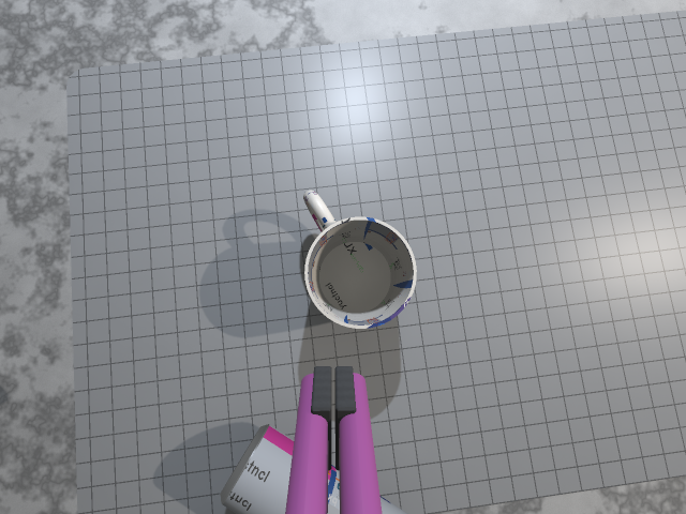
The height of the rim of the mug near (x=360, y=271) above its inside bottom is 6 cm.
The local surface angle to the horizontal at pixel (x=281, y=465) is 47 degrees.
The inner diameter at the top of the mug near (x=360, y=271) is 7 cm.
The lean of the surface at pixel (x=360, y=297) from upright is 90 degrees.
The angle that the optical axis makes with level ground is 83 degrees.
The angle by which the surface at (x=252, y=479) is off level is 15 degrees.
